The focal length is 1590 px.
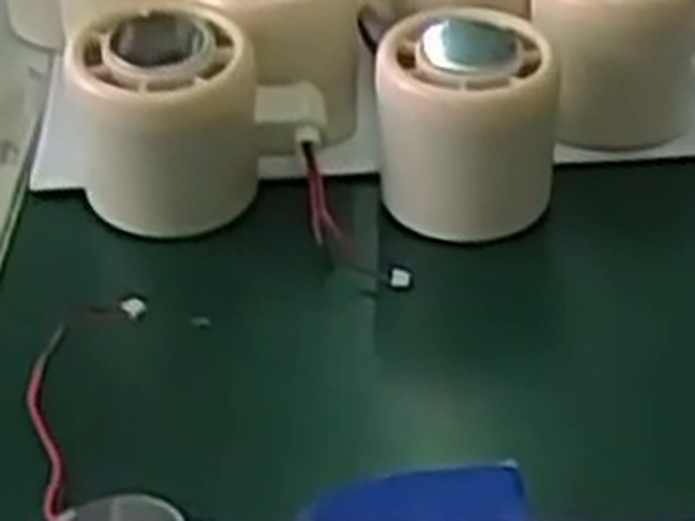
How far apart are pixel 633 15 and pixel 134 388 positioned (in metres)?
0.203

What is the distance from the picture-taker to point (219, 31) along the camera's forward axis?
1.647 ft

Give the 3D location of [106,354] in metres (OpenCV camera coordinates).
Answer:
(-0.067, 0.027, 0.455)

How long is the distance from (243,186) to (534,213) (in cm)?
9.4

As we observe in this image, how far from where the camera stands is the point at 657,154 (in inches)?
21.30

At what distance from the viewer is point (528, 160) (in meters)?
0.479

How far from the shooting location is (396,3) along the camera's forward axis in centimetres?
56.6

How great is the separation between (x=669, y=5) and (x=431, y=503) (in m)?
0.226

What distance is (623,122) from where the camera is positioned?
1.790ft

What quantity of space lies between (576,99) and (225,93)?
12.4 centimetres

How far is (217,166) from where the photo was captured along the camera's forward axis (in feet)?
1.650

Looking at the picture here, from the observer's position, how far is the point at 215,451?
1.500ft

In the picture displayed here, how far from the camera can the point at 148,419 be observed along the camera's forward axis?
0.455 metres

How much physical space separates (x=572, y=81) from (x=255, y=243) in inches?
4.72

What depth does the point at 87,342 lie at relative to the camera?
0.453 m

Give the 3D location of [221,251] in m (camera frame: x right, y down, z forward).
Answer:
(-0.039, -0.003, 0.503)

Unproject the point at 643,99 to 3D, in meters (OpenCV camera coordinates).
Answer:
(0.101, -0.055, 0.539)
